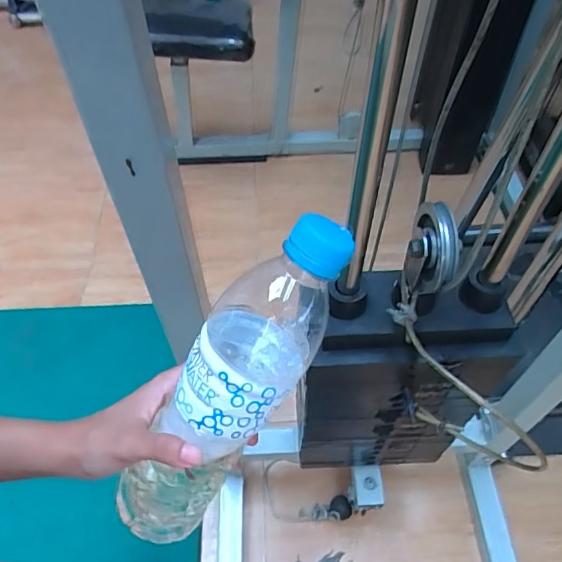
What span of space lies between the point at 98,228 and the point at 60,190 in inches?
6.97

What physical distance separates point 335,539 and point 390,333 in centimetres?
68.7

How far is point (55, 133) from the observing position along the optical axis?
5.533ft

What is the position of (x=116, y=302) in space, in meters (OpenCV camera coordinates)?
(-0.459, 0.060, 1.403)

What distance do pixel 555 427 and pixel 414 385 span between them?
688 millimetres

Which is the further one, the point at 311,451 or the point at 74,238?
the point at 74,238

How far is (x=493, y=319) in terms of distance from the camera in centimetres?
56.0

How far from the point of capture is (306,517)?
105.9 cm

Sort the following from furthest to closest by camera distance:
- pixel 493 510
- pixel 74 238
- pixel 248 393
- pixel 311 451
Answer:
1. pixel 74 238
2. pixel 493 510
3. pixel 311 451
4. pixel 248 393

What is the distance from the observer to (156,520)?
0.312 m

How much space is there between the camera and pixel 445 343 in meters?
0.585

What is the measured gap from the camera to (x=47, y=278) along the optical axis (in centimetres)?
147.4

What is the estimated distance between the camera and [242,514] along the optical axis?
3.511ft

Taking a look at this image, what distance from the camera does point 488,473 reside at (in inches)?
41.30

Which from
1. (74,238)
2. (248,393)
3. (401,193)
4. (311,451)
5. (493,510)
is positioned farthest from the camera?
(401,193)

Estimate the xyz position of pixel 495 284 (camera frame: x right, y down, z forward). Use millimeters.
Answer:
(233, 4, 546)

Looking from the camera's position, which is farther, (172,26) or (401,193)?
(401,193)

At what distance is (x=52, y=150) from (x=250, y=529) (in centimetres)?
128.3

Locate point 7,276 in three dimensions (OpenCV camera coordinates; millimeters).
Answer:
(-800, -13, 1473)

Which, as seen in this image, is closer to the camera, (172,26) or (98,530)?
(98,530)

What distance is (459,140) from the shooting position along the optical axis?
1.418m

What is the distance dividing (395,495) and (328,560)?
19.8cm

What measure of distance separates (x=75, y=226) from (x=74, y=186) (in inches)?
4.49
